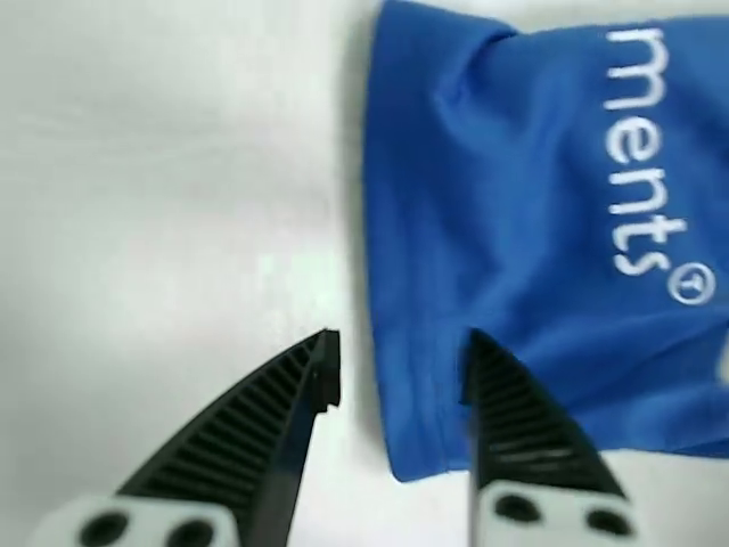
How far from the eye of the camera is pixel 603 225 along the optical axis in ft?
0.50

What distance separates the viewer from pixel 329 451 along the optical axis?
0.20 meters

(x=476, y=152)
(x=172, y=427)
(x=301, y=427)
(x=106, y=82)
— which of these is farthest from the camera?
(x=172, y=427)

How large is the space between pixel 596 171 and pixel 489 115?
0.04 m

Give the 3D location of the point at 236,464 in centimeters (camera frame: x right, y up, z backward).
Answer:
(-2.2, -3.2, -8.8)

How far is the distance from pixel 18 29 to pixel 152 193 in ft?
0.21

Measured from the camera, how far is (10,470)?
0.20 m

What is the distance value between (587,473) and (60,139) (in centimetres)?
17.8

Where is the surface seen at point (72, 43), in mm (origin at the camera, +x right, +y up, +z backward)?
(-91, 72, -161)

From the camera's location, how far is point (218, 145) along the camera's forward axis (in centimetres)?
16.7

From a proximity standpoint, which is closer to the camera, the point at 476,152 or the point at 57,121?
the point at 476,152

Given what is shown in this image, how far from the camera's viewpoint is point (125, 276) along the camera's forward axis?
0.593 ft

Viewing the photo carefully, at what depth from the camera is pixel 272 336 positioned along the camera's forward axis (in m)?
0.18

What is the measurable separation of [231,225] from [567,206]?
0.11 m

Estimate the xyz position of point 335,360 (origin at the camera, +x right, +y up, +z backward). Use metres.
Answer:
(-0.007, -0.021, -0.123)

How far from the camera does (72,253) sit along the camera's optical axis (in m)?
0.18

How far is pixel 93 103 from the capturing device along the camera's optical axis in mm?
166

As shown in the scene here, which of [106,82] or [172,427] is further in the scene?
[172,427]

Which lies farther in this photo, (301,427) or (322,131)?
(322,131)

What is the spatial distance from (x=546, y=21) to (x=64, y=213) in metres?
0.17

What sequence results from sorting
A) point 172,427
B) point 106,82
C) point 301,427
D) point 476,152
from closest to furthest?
point 301,427, point 476,152, point 106,82, point 172,427

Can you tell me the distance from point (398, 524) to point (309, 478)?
0.04m

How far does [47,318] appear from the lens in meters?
0.19
